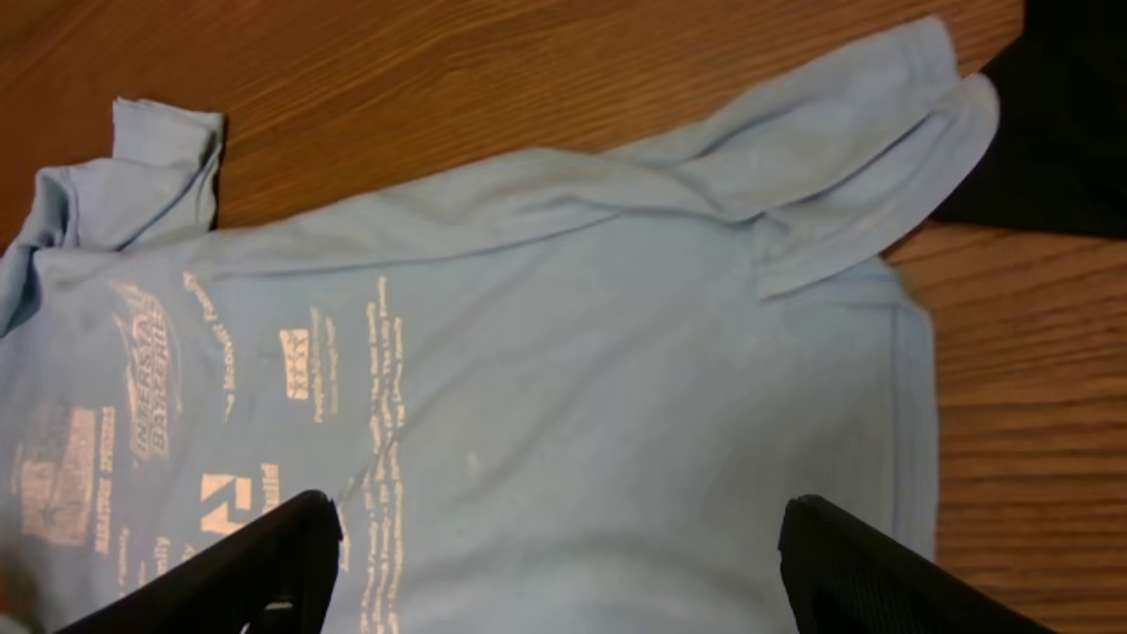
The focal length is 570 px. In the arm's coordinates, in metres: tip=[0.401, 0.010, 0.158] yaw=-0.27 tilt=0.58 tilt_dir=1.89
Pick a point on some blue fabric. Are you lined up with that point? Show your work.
Blue fabric: at (569, 351)
Where the gripper would land: (689, 410)
Offset right in the picture ≈ -0.056 m
Offset up in the picture ≈ 0.026 m
Picture right, in the arm's axes = (cos(yaw), sin(yaw)) = (cos(-0.27), sin(-0.27)) = (0.964, -0.267)
Picture up, in the arm's axes = (-sin(yaw), cos(yaw)) = (0.267, 0.964)
Move = offset right * picture right + offset up * picture up = -0.056 * (0.964, -0.267) + 0.026 * (0.267, 0.964) = (-0.047, 0.040) m
Goal = tip + move = (0.401, 0.010) + (-0.047, 0.040) = (0.354, 0.050) m
Distance to move = sqrt((-0.047)^2 + 0.040^2) = 0.062 m
Lined up (within 0.02 m)? 0.062 >= 0.02, so no
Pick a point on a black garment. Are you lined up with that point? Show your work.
Black garment: at (1046, 184)
Where the gripper would land: (689, 410)
Offset right in the picture ≈ 0.127 m
Offset up in the picture ≈ 0.087 m
Picture right, in the arm's axes = (cos(yaw), sin(yaw)) = (cos(-0.27), sin(-0.27)) = (0.964, -0.267)
Picture up, in the arm's axes = (-sin(yaw), cos(yaw)) = (0.267, 0.964)
Move = offset right * picture right + offset up * picture up = 0.127 * (0.964, -0.267) + 0.087 * (0.267, 0.964) = (0.146, 0.050) m
Goal = tip + move = (0.401, 0.010) + (0.146, 0.050) = (0.547, 0.060) m
Distance to move = sqrt(0.146^2 + 0.050^2) = 0.154 m
Lined up (within 0.02 m)? 0.154 >= 0.02, so no
